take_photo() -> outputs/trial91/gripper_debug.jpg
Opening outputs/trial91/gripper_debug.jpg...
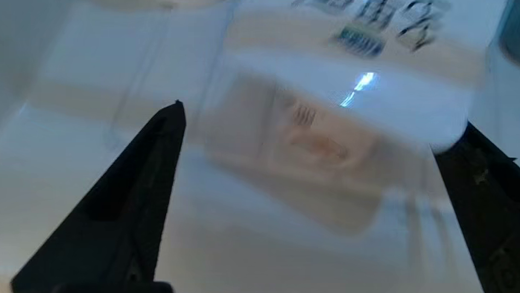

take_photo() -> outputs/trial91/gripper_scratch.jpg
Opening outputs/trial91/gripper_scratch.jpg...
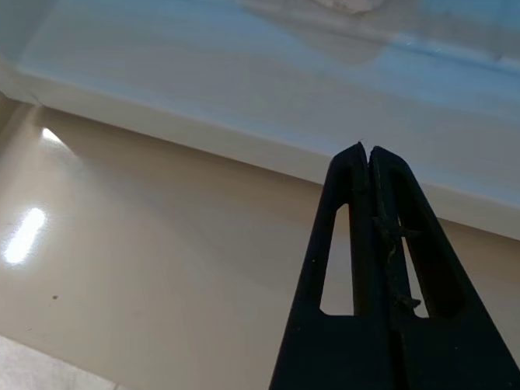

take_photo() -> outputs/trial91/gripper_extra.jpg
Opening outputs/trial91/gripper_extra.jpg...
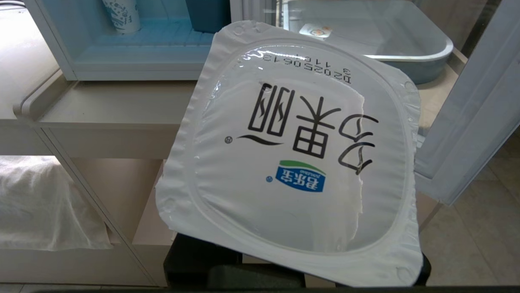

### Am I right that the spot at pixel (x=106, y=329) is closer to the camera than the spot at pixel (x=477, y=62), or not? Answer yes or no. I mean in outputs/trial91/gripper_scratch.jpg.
no

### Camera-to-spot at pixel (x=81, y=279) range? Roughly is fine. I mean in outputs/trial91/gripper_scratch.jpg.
About 255 mm.

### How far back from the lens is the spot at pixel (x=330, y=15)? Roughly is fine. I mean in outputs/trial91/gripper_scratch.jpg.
That's 218 mm.

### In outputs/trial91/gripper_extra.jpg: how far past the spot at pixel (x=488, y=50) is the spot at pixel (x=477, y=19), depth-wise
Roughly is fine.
The spot at pixel (x=477, y=19) is farther by 758 mm.

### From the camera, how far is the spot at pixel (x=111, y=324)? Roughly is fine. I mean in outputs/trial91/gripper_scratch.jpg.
Maybe 244 mm.

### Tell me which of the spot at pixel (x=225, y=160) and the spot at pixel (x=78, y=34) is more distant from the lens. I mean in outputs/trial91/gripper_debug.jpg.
The spot at pixel (x=78, y=34), I'd say.

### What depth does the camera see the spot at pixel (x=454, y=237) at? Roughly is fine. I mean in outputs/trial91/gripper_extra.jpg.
The camera is 1283 mm from the spot at pixel (x=454, y=237).

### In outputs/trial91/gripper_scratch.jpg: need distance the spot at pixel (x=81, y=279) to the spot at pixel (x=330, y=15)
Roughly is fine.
About 170 mm.

